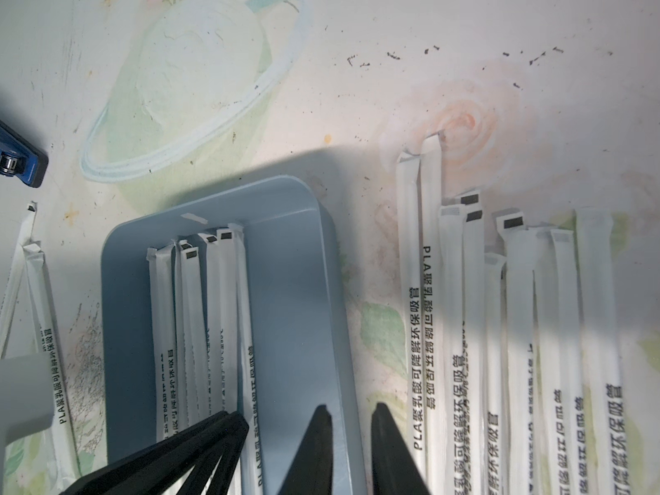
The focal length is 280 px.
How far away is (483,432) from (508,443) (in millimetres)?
14

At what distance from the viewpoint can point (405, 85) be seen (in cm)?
18.9

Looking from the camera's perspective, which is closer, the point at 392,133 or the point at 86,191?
the point at 392,133

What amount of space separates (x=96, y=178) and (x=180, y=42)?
15.7cm

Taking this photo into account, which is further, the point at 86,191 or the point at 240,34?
the point at 86,191

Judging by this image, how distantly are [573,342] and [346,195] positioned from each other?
153mm

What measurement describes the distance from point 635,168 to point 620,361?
0.094 metres

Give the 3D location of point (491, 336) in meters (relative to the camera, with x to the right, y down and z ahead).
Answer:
(0.090, 0.046, 0.150)

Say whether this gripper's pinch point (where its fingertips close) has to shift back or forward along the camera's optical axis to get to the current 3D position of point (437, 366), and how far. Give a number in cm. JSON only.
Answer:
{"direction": "forward", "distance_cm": 6.8}

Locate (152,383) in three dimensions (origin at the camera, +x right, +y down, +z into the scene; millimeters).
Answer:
(-149, 107, 238)

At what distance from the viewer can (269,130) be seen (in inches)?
8.96

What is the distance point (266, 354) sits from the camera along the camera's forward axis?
0.209 meters

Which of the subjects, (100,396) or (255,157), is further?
(100,396)

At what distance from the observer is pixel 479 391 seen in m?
0.148

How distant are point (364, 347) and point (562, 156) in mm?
157

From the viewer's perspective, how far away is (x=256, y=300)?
0.707ft

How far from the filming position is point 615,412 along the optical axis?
0.133 m

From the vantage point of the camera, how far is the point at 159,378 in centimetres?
23.9

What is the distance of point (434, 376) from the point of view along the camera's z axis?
16.2cm

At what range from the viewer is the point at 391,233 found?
0.183 m

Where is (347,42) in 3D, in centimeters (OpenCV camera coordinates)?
(1.4, -14.1, 20.8)

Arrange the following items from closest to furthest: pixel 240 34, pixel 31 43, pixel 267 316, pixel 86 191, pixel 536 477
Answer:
pixel 536 477, pixel 267 316, pixel 240 34, pixel 86 191, pixel 31 43

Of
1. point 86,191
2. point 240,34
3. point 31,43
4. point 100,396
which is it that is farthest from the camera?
point 31,43

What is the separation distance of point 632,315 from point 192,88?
0.351 meters

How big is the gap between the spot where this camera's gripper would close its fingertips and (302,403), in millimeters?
115

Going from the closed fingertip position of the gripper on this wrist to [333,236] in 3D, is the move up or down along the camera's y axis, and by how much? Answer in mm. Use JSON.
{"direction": "up", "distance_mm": 59}

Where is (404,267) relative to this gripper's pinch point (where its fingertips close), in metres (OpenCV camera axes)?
(0.043, -0.041, 0.081)
